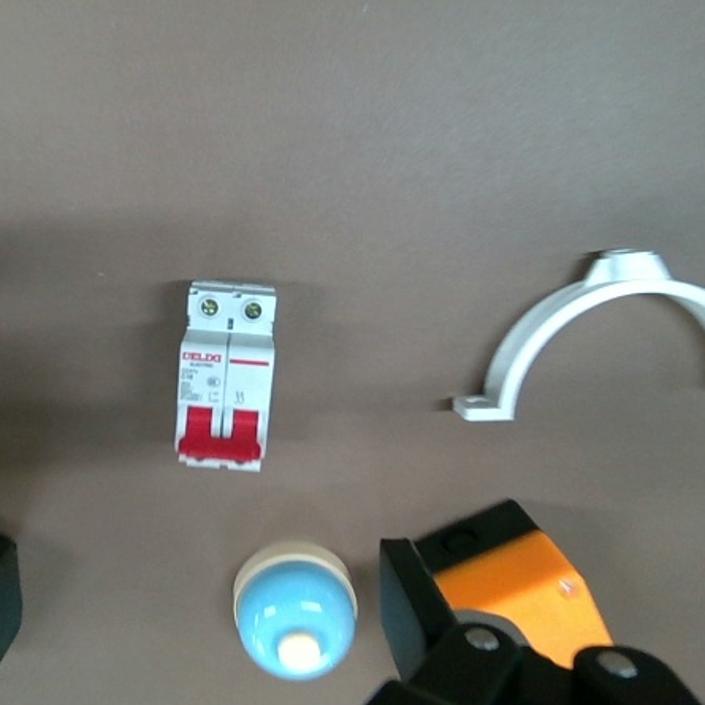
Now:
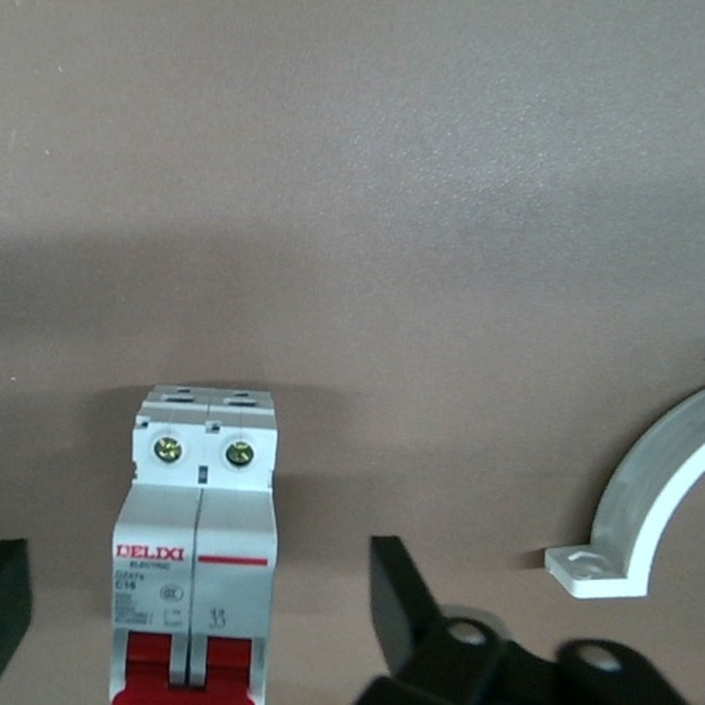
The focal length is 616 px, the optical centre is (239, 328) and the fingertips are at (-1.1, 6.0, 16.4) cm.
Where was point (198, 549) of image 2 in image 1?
[229, 355]
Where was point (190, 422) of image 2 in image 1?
[223, 291]
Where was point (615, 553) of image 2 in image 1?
[495, 394]
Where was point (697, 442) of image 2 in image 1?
[549, 316]
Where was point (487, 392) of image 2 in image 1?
[415, 288]
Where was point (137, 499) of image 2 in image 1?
[191, 335]
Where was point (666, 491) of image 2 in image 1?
[526, 347]
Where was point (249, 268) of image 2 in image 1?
[260, 203]
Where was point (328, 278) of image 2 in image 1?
[312, 209]
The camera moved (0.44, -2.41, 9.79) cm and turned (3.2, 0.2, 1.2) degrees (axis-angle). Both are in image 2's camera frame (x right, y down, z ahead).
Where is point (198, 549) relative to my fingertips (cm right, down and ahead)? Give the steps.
Match in image 1: (229, 355)
Lens distortion: small
Without the rotation = (229, 355) rotated by (-3.2, -0.2, -1.2) degrees = (228, 390)
Parallax in y = 390 − 549 = -159 px
Pixels from centre = 390 − 328 = 62 px
Depth = (focal length × move down − pixels from centre × move ahead) ÷ parallax = (616 × (-2.41) − 62 × 9.79) ÷ (-159) = (-1484.56 − 606.98) ÷ (-159) = -2091.54 ÷ (-159) = 13.2 cm
Right of the camera = (x − centre x) × depth ÷ focal length = (198 − 239) × 13.2 ÷ 616 = -0.9 cm
Down from the camera = (y − centre y) × depth ÷ focal length = (549 − 328) × 13.2 ÷ 616 = 4.7 cm
From the fingertips = (right, down, depth) − fingertips = (-0.9, 4.7, 13.2) − (-1.1, 6.0, 16.4) = (0.2, -1.3, -3.2) cm
Between the fingers? maybe
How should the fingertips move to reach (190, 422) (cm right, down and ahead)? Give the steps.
Match in image 1: (223, 291)
Lens distortion: small
Without the rotation = (223, 291) rotated by (-3.2, -0.2, -1.2) degrees = (220, 326)
Parallax in y = 326 − 422 = -96 px
Pixels from centre = 326 − 328 = -2 px
Depth = (focal length × move down − pixels from centre × move ahead) ÷ parallax = (616 × (-2.41) − (-2) × 9.79) ÷ (-96) = (-1484.56 − (-19.58)) ÷ (-96) = -1464.98 ÷ (-96) = 15.3 cm
Right of the camera = (x − centre x) × depth ÷ focal length = (190 − 239) × 15.3 ÷ 616 = -1.2 cm
Down from the camera = (y − centre y) × depth ÷ focal length = (422 − 328) × 15.3 ÷ 616 = 2.3 cm
From the fingertips = (right, down, depth) − fingertips = (-1.2, 2.3, 15.3) − (-1.1, 6.0, 16.4) = (-0.1, -3.7, -1.1) cm
Between the fingers? no
